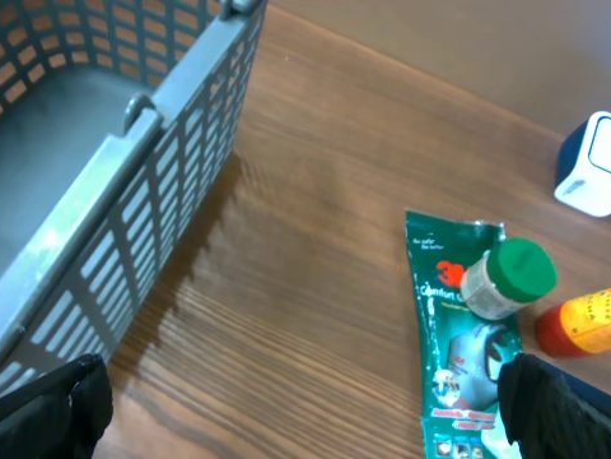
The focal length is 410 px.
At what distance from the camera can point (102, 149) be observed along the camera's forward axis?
0.17 meters

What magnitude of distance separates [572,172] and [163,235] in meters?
0.55

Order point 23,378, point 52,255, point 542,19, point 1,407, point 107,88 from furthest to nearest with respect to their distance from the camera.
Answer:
point 542,19, point 107,88, point 23,378, point 52,255, point 1,407

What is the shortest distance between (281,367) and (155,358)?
0.397 ft

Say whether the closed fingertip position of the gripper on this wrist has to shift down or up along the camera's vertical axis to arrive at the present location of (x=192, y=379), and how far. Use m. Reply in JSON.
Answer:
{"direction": "down", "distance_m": 0.108}

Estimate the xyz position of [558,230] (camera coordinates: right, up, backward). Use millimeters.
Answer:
(358, -1, -578)

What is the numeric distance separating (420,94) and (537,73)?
0.18 m

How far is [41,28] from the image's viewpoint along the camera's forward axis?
450 mm

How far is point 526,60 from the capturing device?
61.9 cm

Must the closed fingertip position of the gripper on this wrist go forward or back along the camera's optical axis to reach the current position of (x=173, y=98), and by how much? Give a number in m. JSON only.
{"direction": "forward", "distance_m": 0.106}

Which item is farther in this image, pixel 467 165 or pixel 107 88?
pixel 467 165

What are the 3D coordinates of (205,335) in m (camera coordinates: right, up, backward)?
(-0.099, -0.106, -0.412)

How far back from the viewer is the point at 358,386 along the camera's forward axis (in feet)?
1.37

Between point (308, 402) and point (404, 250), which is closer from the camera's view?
point (308, 402)

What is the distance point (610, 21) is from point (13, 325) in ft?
2.33

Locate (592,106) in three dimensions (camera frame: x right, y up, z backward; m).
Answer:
(0.449, 0.192, -0.635)

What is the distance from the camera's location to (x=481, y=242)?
1.700 ft

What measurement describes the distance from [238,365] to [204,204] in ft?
0.62

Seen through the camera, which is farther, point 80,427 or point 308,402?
point 308,402

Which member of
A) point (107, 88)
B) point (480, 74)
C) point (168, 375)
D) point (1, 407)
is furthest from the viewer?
point (480, 74)

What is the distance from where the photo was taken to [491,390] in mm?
423

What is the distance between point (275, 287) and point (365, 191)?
183 millimetres

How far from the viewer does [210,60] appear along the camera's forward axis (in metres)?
0.22

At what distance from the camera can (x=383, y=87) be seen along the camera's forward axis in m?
0.66

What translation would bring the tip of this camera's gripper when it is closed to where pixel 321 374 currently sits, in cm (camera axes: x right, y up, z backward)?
(1.6, -11.2, -32.0)

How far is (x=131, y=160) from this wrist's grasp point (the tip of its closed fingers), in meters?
0.13

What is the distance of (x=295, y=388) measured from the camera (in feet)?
1.33
